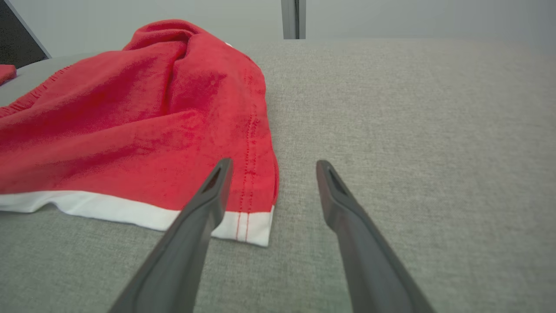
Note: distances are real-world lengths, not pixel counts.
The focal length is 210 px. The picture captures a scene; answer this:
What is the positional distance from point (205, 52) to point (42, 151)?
0.138 metres

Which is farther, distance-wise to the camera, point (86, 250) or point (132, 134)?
point (132, 134)

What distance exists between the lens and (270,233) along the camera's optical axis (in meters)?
0.122

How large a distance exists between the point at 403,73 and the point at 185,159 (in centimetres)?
23.1

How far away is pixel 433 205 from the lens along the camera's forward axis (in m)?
0.123

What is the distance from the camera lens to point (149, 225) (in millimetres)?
130

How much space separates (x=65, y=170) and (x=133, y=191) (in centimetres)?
5.6

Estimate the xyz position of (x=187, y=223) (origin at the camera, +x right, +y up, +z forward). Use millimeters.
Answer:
(-30, -23, 70)

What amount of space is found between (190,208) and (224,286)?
0.058 m

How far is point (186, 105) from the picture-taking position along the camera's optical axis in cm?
16.8

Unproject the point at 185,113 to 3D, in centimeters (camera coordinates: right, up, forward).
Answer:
(-7.1, 3.2, 16.5)

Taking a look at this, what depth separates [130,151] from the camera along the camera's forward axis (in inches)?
6.02

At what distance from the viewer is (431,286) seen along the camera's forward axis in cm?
9.9

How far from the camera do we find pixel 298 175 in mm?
144

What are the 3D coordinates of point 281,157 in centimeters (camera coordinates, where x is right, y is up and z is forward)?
(0.4, -0.2, 15.5)

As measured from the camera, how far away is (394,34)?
55.3cm

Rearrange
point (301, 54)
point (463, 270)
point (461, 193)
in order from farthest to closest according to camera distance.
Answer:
point (301, 54) > point (461, 193) > point (463, 270)

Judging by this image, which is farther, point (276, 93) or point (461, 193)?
point (276, 93)

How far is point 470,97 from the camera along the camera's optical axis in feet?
0.618

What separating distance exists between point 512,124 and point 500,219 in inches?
3.91

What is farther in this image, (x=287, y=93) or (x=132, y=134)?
(x=287, y=93)

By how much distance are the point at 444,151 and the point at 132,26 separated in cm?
88.2

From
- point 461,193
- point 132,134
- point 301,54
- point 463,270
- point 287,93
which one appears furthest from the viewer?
point 301,54
